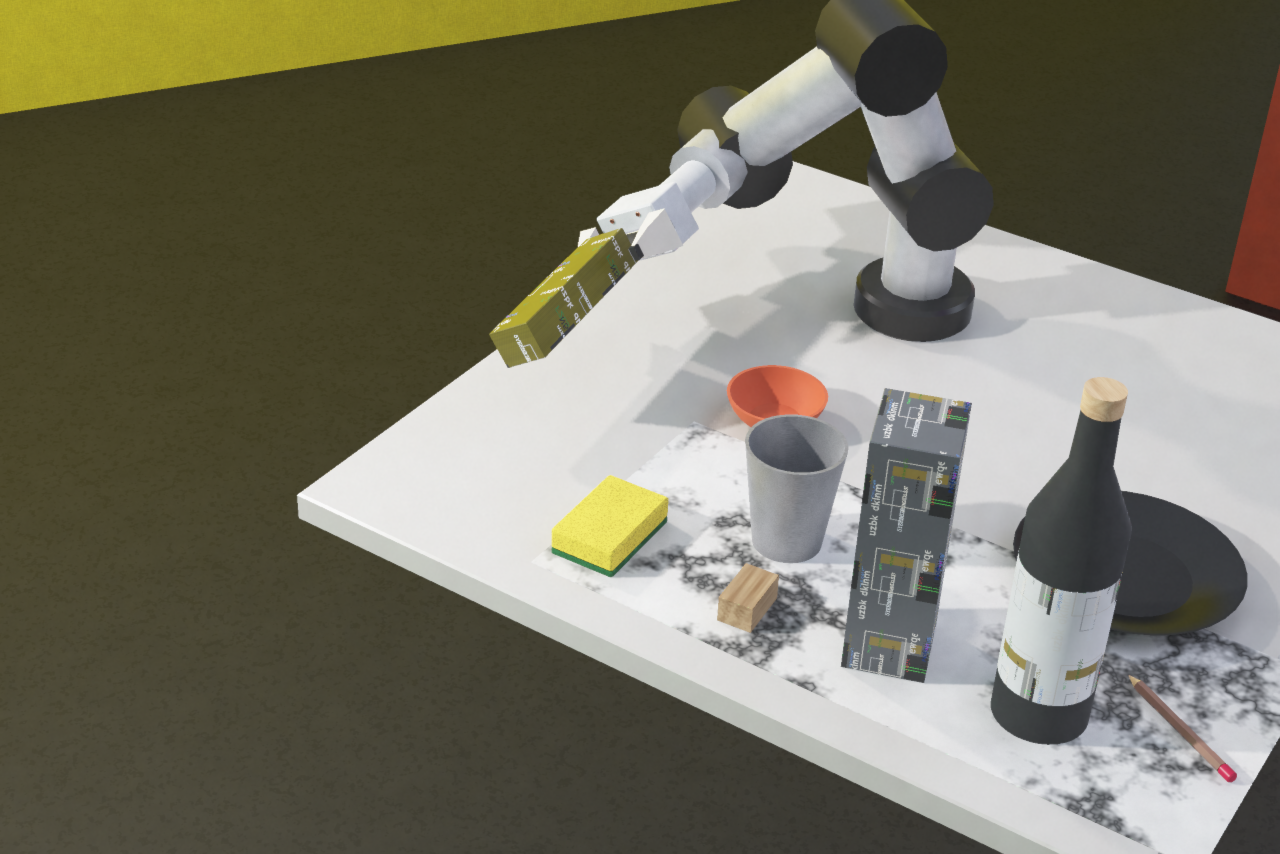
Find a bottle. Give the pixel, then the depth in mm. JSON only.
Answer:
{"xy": [1066, 582], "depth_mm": 1451}

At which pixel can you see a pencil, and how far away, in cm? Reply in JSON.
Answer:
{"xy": [1184, 731], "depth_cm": 154.7}

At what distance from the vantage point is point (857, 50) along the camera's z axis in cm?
180.8

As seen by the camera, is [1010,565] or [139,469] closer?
[1010,565]

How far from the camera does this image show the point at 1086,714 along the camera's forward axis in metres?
1.540

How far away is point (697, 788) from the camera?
8.903 feet

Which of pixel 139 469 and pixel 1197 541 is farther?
pixel 139 469

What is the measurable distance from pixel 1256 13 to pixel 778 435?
364.1 centimetres

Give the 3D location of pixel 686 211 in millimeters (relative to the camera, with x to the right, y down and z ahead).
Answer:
(45, -206, 1940)

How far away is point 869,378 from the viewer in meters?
1.945

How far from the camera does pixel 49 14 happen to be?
4164mm

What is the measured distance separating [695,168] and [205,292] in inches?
74.65

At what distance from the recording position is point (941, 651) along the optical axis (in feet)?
5.326

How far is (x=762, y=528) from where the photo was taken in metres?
1.694

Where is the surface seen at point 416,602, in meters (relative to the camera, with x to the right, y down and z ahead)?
(-0.331, 0.260, 3.004)

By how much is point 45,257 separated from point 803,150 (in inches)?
60.87

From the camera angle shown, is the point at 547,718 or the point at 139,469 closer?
the point at 547,718

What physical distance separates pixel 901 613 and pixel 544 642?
1.436 metres

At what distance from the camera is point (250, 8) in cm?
434.5
